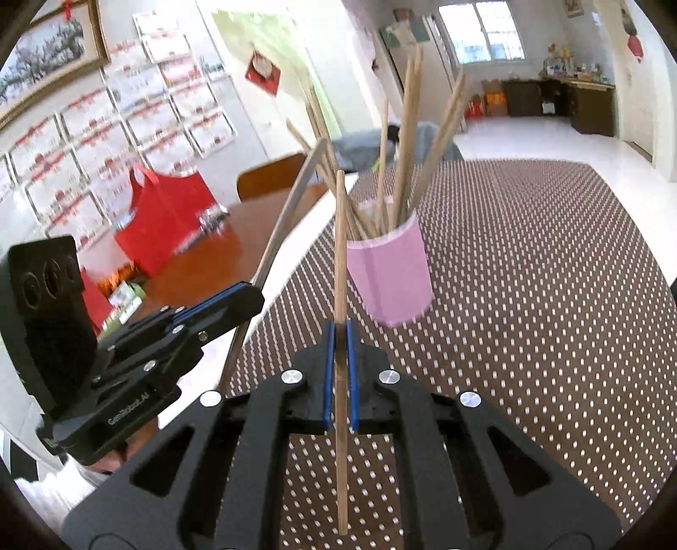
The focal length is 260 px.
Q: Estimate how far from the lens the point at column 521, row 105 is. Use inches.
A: 104.1 in
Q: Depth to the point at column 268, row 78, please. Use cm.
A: 149.5 cm
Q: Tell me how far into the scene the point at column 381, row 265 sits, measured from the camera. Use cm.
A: 22.3 cm
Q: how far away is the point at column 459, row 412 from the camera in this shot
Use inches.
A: 2.6 in
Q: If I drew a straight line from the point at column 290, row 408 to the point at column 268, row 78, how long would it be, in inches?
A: 79.9 in
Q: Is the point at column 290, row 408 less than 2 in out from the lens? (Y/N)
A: N
